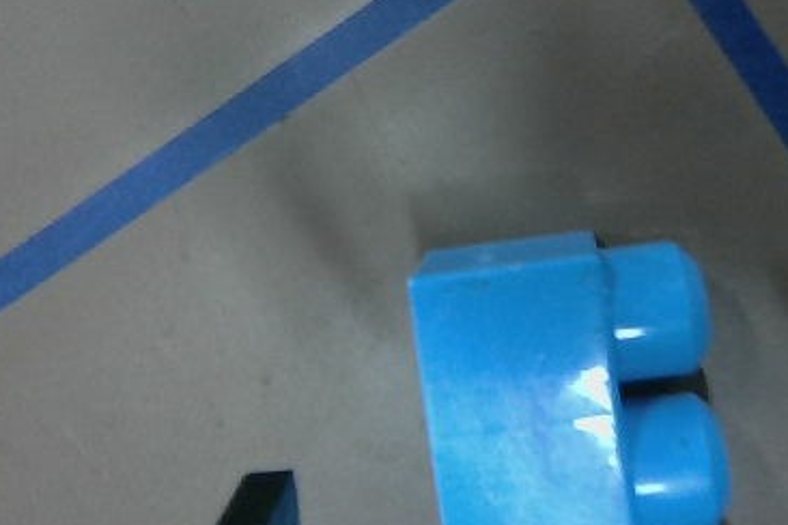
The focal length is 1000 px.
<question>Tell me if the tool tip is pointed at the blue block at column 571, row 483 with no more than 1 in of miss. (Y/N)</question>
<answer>Y</answer>
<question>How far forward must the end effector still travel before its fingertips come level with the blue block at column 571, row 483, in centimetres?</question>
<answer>The remaining forward travel before the fingers are even with the blue block at column 571, row 483 is 3.1 cm.</answer>
